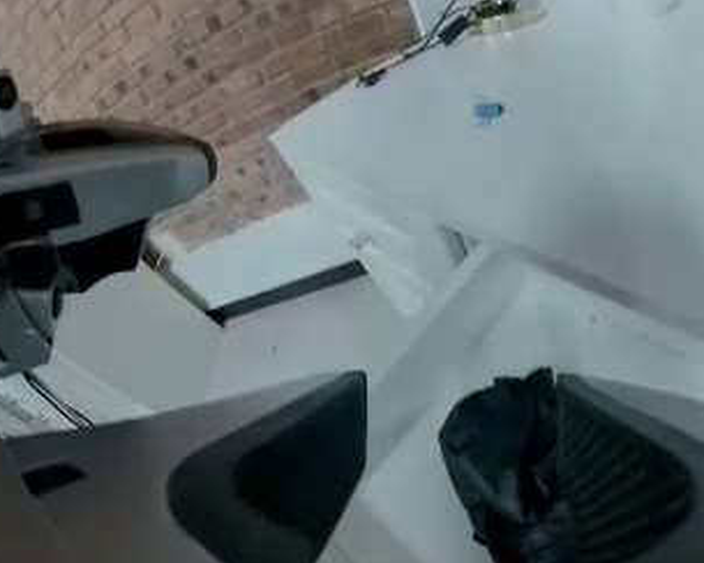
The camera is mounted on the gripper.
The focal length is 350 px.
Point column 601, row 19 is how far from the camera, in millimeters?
It's roughly 315 mm from the lens.
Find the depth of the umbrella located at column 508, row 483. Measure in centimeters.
17.1 cm from the camera.
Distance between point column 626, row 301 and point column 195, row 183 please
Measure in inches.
Best guess: 8.5 in.
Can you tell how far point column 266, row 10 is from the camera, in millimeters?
Point column 266, row 10 sits about 751 mm away.
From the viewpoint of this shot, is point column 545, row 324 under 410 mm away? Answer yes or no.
yes
